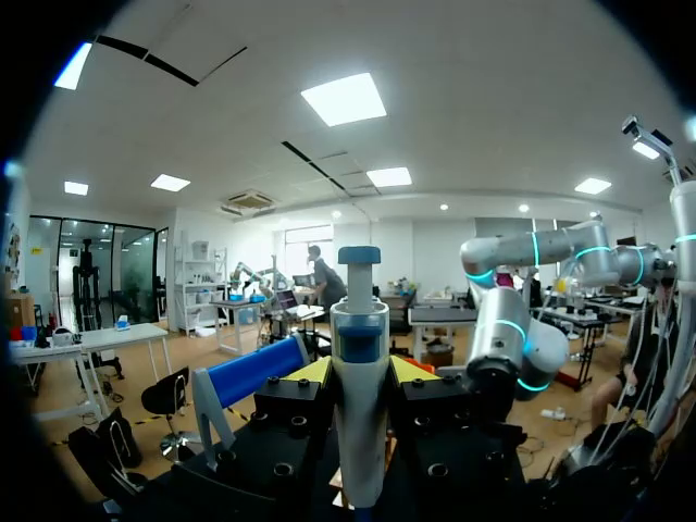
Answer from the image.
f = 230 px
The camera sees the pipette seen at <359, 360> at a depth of 0.1 m.
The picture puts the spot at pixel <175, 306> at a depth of 3.5 m.
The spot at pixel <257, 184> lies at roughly 3.3 m from the camera.
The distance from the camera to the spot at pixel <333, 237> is 5.9 m.
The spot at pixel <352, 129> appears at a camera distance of 2.1 m.
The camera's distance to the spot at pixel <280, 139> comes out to 2.1 m.
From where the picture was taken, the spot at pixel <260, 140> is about 2.1 m away.
